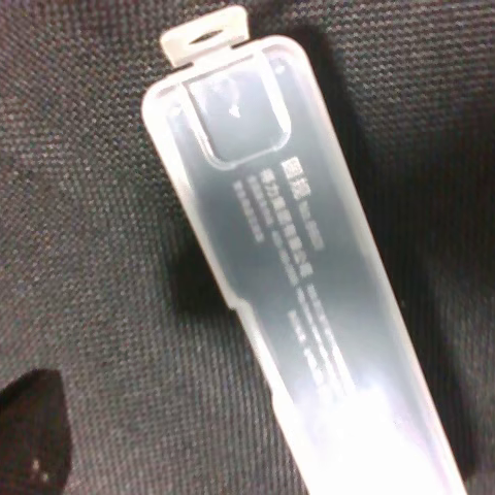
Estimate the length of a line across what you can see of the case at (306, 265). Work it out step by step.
Physical size ≈ 3.3 cm
Opposite edges: (223, 296), (374, 240)
Apparent size = √((374 − 223)² + (296 − 240)²) = 161 px
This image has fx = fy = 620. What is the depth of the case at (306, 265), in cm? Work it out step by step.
Depth = focal length × physical size ÷ apparent size = 620 × 3.3 ÷ 161 = 12.7 cm
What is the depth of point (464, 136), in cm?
13.3
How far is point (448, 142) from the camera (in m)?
0.13
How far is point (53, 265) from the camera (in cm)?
13.7
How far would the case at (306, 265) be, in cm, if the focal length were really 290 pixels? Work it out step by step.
Depth = focal length × physical size ÷ apparent size = 290 × 3.3 ÷ 161 = 5.9 cm
